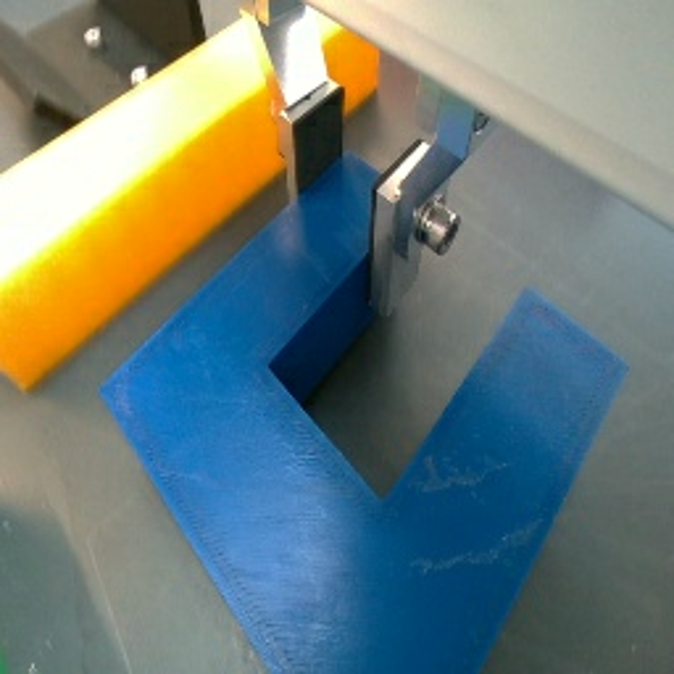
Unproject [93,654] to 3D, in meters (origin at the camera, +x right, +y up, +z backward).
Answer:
(-0.066, -0.067, -0.114)

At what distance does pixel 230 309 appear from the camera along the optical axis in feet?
0.445

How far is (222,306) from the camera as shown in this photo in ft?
0.448

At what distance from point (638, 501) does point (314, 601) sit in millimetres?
104

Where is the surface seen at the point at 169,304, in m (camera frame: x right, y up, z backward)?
(-0.065, 0.010, -0.166)

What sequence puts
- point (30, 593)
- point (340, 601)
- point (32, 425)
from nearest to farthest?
1. point (340, 601)
2. point (30, 593)
3. point (32, 425)

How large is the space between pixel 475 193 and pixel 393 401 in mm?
90

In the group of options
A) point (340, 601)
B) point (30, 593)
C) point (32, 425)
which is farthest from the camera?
point (32, 425)

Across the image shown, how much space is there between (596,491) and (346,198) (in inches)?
4.42

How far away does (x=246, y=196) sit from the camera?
0.615 ft

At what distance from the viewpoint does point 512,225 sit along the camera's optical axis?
17.8 cm

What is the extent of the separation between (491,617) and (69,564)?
4.77 inches

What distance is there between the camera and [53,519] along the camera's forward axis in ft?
0.429

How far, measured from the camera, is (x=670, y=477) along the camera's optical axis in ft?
0.425

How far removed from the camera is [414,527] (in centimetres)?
10.3

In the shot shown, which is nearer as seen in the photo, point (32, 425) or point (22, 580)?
point (22, 580)

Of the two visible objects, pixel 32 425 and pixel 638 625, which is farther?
pixel 32 425

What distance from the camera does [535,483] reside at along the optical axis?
10.7 cm

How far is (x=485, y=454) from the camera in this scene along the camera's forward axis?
111 mm

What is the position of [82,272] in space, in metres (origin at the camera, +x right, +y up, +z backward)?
(-0.088, 0.017, -0.145)

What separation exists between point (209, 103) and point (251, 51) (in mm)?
31

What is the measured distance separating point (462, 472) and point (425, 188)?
0.205 feet

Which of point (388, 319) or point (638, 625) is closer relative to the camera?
point (638, 625)
